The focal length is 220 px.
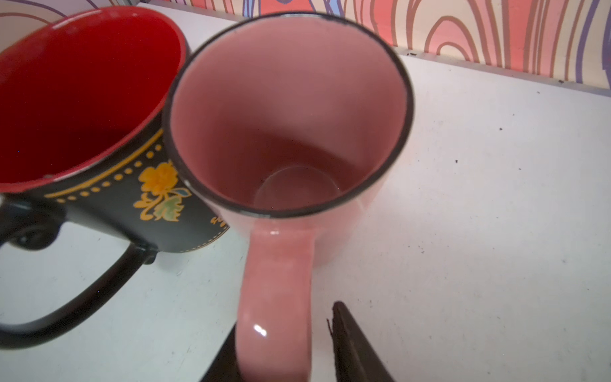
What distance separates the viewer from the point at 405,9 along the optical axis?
0.840 ft

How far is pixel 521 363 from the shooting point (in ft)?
0.474

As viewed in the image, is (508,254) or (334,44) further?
(508,254)

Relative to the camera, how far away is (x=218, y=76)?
0.306ft

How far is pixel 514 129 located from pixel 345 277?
198mm

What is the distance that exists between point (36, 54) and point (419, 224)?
10.40 inches

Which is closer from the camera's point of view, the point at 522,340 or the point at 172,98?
the point at 172,98

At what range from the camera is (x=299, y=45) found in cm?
9.8

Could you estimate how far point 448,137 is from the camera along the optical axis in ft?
0.692

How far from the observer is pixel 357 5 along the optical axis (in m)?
0.268

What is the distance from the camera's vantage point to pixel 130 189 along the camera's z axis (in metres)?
0.096

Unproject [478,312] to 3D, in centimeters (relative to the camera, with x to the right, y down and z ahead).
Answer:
(11.3, 7.4, 15.5)

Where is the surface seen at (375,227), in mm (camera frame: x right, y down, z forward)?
(54, 26, 179)

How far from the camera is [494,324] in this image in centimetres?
15.3

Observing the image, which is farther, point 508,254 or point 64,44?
point 508,254

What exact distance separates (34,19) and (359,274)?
0.495 meters

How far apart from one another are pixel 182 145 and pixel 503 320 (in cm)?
20.8
